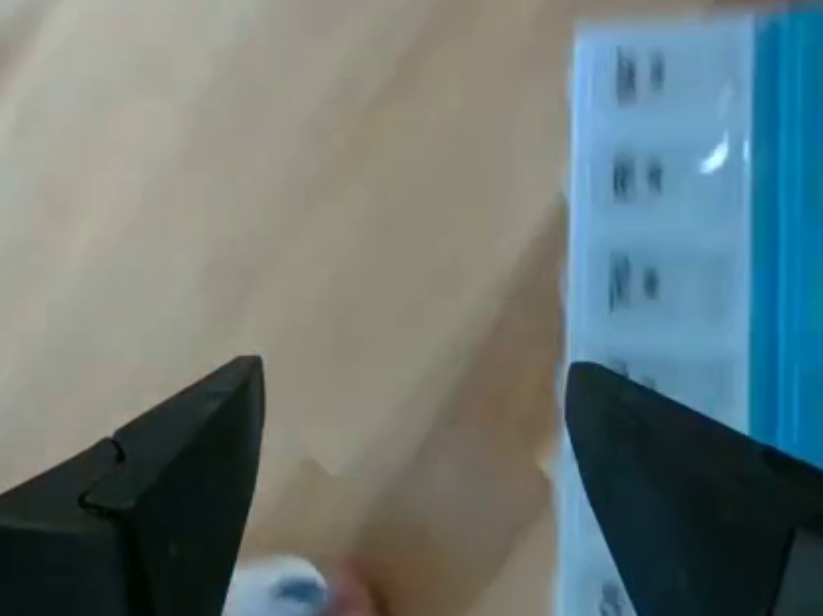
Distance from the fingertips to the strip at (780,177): 107mm.
